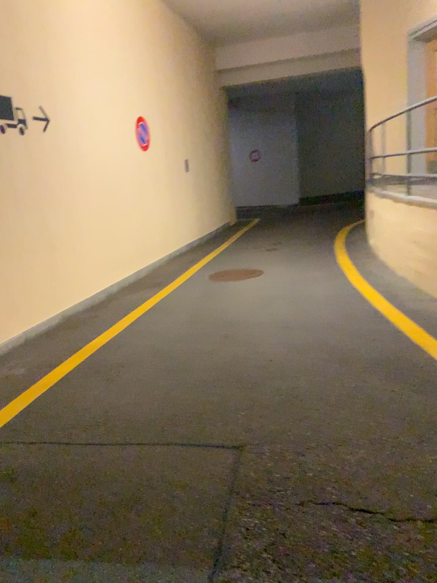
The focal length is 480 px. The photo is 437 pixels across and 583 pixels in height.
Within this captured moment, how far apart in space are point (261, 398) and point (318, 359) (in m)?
0.68

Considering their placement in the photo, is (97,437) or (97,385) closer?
(97,437)

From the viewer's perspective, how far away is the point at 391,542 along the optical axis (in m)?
1.83

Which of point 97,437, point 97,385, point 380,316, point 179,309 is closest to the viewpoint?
point 97,437

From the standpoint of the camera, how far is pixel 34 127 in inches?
180

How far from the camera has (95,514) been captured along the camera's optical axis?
7.00ft

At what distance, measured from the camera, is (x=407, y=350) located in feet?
11.4

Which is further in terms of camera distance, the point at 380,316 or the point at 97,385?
the point at 380,316

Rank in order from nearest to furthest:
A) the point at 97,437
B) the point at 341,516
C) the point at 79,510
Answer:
the point at 341,516 < the point at 79,510 < the point at 97,437

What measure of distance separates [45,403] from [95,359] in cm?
72

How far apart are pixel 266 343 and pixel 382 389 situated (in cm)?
113

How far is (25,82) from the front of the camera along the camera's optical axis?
461cm

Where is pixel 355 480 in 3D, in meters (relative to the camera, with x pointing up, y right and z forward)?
(-0.88, 0.62, 2.17)

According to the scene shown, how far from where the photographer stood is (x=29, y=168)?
457 centimetres

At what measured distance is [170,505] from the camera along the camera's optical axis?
7.01ft

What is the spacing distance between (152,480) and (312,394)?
1.14 meters

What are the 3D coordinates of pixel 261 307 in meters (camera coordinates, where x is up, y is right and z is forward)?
(-0.22, 0.44, 4.81)

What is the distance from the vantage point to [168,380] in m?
3.40

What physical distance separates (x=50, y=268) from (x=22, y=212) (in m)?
0.60

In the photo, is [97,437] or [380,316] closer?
[97,437]

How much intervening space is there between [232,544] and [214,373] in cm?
159

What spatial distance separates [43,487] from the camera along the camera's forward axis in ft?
7.73

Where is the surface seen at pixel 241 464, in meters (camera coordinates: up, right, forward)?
(-0.88, 0.12, 2.36)
